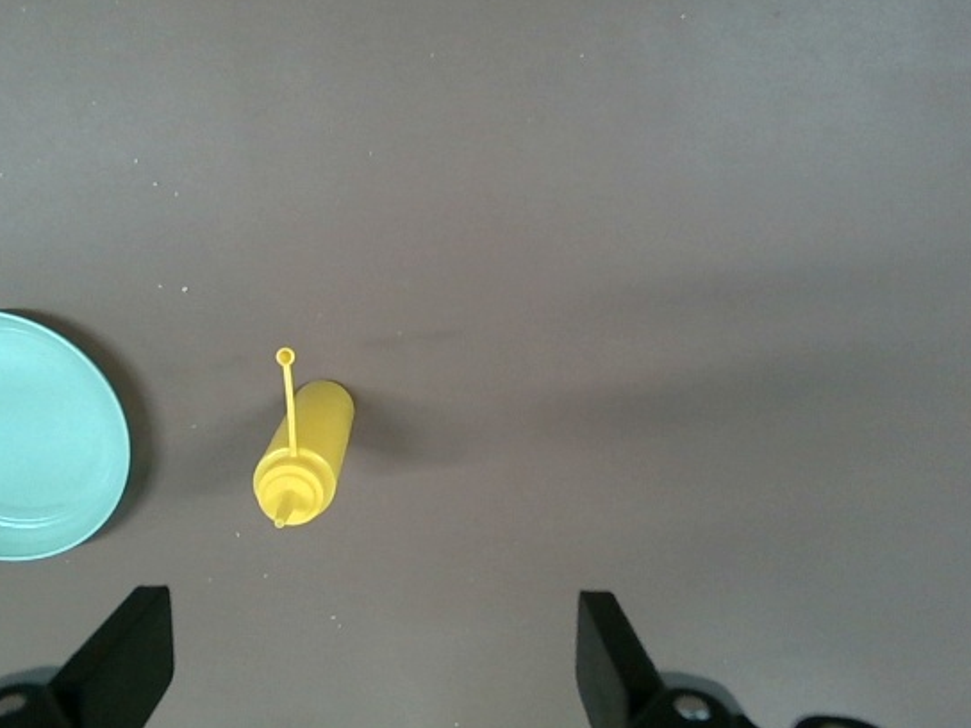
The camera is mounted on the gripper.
The forward distance from the fingertips along the gripper's axis to the yellow squeeze bottle seen at (x=298, y=471) is 8.7in.
Relative to the gripper, the yellow squeeze bottle seen at (x=298, y=471) is on the left.
